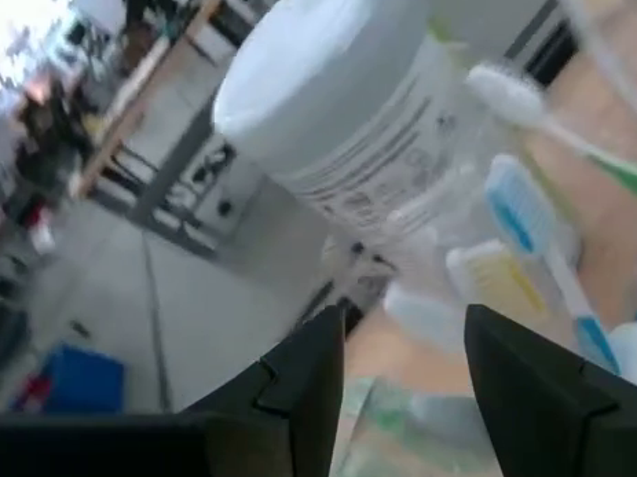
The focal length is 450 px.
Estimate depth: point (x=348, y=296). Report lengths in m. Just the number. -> 0.38
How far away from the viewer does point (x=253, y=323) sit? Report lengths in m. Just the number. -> 2.13
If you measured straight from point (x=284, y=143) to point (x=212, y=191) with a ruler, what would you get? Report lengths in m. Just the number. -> 3.04
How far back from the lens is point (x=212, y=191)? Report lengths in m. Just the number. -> 3.12
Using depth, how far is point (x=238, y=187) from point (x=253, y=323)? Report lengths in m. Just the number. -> 1.22
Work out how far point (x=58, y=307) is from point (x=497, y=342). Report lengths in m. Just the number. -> 4.96
